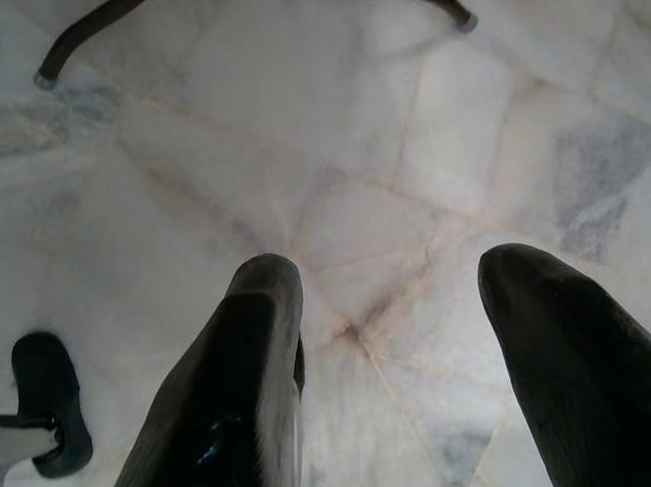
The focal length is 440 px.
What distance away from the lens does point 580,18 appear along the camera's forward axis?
2.252ft

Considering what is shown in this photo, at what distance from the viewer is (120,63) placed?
2.047 feet

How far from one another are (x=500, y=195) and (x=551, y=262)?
616mm

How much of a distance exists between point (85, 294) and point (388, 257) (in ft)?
1.392

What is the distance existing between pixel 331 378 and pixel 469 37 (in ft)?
1.803

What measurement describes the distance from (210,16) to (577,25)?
568 millimetres

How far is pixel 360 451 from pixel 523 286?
0.603m

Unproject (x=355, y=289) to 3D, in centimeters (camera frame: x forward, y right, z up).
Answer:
(62.8, 4.4, -6.6)

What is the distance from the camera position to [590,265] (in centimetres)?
65.9

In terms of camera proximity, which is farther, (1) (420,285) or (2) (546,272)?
(1) (420,285)

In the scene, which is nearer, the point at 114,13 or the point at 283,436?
the point at 283,436

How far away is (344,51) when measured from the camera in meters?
0.650

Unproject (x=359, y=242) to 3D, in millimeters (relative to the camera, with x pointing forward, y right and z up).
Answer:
(633, 49, 1)

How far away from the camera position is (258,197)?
2.066 ft

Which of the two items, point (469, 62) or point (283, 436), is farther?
point (469, 62)

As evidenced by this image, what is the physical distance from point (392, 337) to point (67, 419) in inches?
17.40

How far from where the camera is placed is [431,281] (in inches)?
25.03

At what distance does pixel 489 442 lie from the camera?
2.053ft

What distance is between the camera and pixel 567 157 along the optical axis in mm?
667

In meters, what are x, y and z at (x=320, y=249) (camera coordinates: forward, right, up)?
(0.629, -0.008, -0.009)

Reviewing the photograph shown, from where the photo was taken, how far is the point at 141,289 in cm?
61.1
